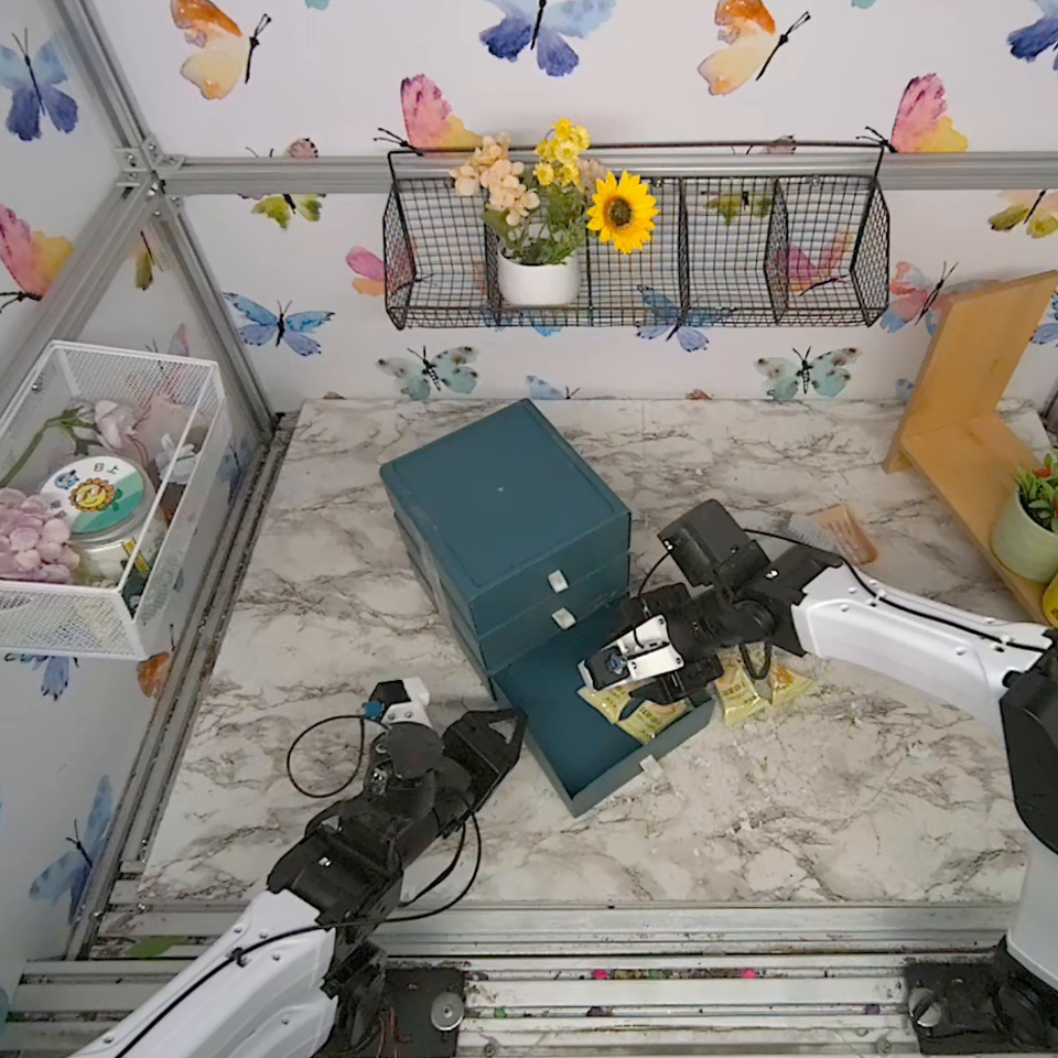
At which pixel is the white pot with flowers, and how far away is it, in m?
(549, 227), 0.927 m
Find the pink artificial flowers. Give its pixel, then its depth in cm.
(10, 532), 60.6 cm
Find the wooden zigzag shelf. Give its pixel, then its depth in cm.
(960, 455), 109.6 cm
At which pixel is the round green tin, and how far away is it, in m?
(105, 499), 0.666 m
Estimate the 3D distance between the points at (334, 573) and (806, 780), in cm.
62.1
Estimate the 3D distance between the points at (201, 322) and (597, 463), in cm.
55.6
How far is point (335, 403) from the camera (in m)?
1.251
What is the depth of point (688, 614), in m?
0.767
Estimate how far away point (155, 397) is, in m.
0.798
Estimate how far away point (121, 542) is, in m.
0.666
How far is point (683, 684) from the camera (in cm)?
77.5
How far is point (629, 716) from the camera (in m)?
0.916
